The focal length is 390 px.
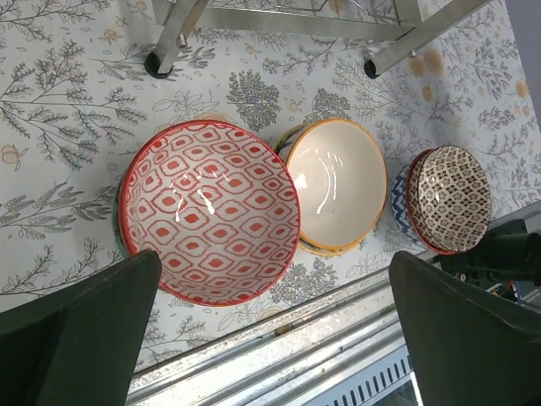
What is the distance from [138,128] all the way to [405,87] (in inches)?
13.59

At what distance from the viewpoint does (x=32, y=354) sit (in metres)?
0.07

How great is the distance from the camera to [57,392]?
0.08m

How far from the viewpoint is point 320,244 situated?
0.32 m

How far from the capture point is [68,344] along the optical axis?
8.7cm

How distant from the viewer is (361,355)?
1.324 ft

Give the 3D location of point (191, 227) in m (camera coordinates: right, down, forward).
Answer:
(-0.058, 0.018, 0.282)

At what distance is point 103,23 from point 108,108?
0.07 m

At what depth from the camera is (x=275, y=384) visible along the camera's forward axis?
353 millimetres

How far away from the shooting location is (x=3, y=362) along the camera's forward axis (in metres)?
0.07

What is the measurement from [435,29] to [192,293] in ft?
1.16

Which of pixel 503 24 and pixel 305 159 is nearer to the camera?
pixel 305 159

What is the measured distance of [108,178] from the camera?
0.31 m

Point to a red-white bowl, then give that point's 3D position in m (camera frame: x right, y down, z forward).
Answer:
(213,212), at (-0.043, 0.007, 0.291)

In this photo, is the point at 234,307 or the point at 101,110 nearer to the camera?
the point at 101,110

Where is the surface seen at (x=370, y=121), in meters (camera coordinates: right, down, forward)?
(0.120, -0.098, 0.461)

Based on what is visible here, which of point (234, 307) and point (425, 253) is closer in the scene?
point (234, 307)

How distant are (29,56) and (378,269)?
15.18 inches
